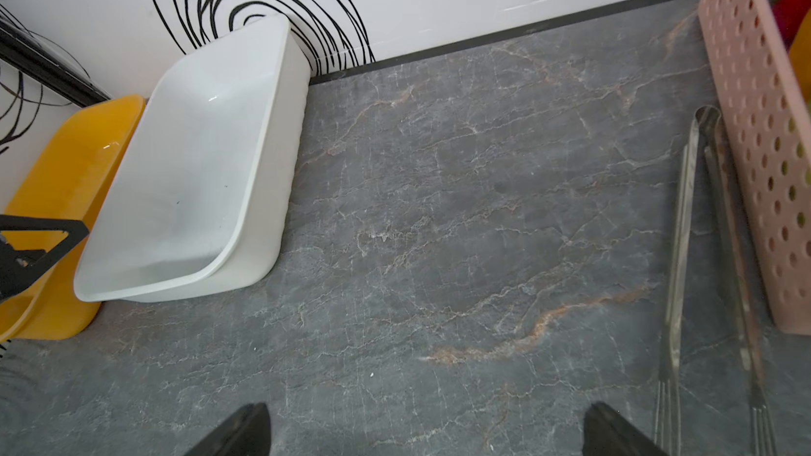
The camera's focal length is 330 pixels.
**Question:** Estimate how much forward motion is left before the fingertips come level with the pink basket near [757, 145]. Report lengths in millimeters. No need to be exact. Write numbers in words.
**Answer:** One hundred forty-four millimetres

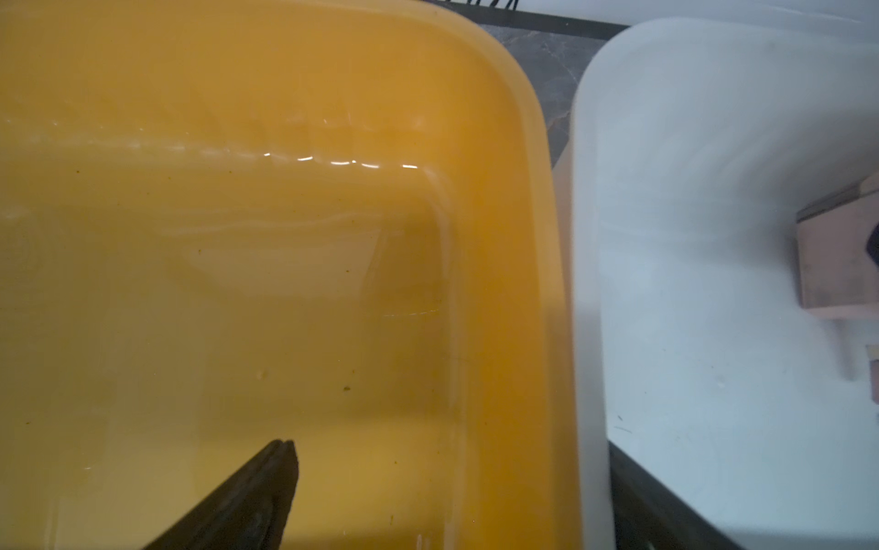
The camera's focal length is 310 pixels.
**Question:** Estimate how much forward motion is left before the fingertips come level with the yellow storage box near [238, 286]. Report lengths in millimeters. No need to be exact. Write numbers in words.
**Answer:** Sixty-eight millimetres

